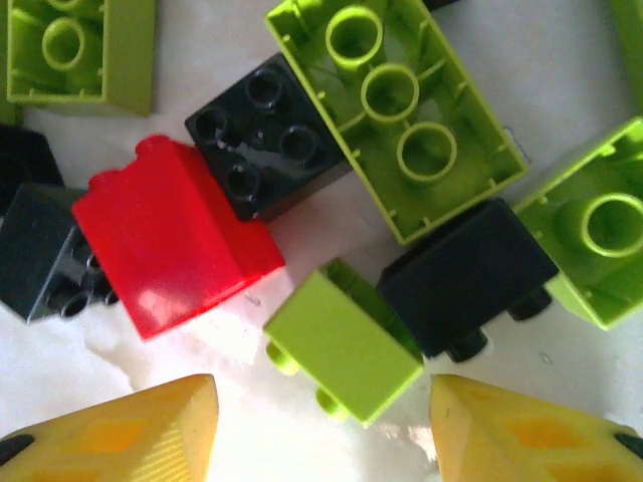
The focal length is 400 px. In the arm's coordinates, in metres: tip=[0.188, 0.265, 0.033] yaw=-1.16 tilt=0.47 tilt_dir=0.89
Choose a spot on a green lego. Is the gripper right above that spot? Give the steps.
Green lego: pixel (336, 330)
Spot straight below the gripper: (324, 394)
Error right in the picture ≈ 0.004 m
Error up in the picture ≈ 0.018 m
Picture right, in the arm's axes = (cos(yaw), sin(yaw)) = (cos(-1.16), sin(-1.16)) = (0.399, -0.917)
Picture up, in the arm's axes = (-sin(yaw), cos(yaw)) = (0.917, 0.399)
Move = error right × picture right + error up × picture up = 0.004 × (0.399, -0.917) + 0.018 × (0.917, 0.399) = (0.018, 0.004) m
New position = tip + move = (0.188, 0.265) + (0.018, 0.004) = (0.206, 0.269) m
Distance to move = √(0.018² + 0.004²) = 0.018 m
Lined up (within 0.02 m)? 0.018 < 0.02, so yes
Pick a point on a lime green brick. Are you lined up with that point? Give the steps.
Lime green brick: pixel (81, 54)
Spot straight below the gripper: (324, 394)
Error right in the picture ≈ -0.067 m
Error up in the picture ≈ 0.087 m
Picture right, in the arm's axes = (cos(yaw), sin(yaw)) = (cos(-1.16), sin(-1.16)) = (0.399, -0.917)
Picture up, in the arm's axes = (-sin(yaw), cos(yaw)) = (0.917, 0.399)
Move = error right × picture right + error up × picture up = -0.067 × (0.399, -0.917) + 0.087 × (0.917, 0.399) = (0.053, 0.096) m
New position = tip + move = (0.188, 0.265) + (0.053, 0.096) = (0.241, 0.361) m
Distance to move = √(0.053² + 0.096²) = 0.110 m
Lined up (within 0.02 m)? 0.110 ≥ 0.02, so no
